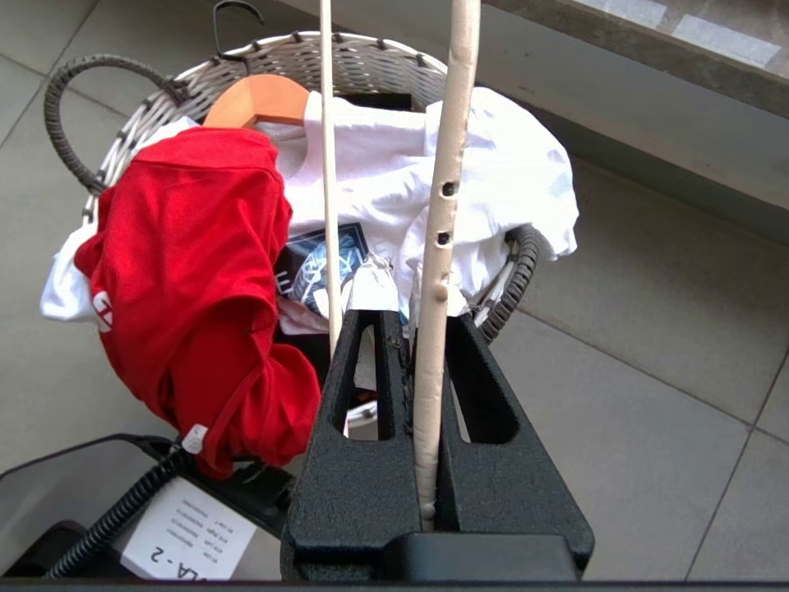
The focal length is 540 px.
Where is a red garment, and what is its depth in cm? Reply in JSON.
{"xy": [177, 257], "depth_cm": 35.5}
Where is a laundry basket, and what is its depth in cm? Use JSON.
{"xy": [378, 67], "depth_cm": 47.9}
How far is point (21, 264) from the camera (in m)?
0.849
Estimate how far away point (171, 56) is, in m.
0.882
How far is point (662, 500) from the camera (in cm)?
66.0
